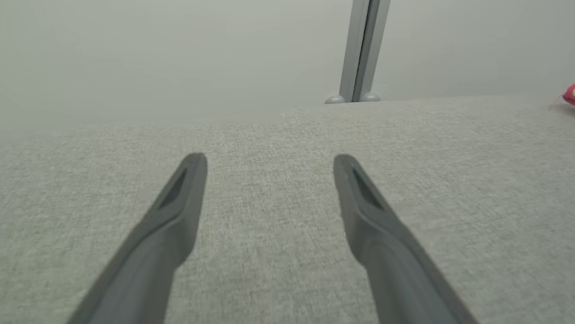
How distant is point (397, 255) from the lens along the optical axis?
7.3 centimetres

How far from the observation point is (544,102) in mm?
299

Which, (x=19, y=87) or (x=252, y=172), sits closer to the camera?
(x=252, y=172)

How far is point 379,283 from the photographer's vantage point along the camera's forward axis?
0.245ft

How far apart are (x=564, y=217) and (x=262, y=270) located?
0.498ft

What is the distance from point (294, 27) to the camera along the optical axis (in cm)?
51.5

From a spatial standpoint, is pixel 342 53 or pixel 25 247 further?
pixel 342 53

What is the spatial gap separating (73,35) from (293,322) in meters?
0.519

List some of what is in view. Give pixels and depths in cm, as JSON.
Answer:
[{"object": "slim grey metal post", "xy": [372, 9], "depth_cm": 53.6}, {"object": "plain pale grey wall", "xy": [83, 9], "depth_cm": 44.0}]

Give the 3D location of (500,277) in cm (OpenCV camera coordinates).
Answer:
(8.4, 4.6, 13.4)

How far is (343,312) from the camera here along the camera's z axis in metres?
0.120

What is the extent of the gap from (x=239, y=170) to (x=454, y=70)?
58.1 cm

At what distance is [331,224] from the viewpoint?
15.6 centimetres

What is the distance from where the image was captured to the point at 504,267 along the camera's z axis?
139 millimetres

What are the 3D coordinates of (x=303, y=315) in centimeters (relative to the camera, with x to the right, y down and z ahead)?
(0.5, 5.4, 11.9)

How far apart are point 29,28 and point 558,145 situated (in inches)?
24.29

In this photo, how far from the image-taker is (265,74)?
55.0 centimetres
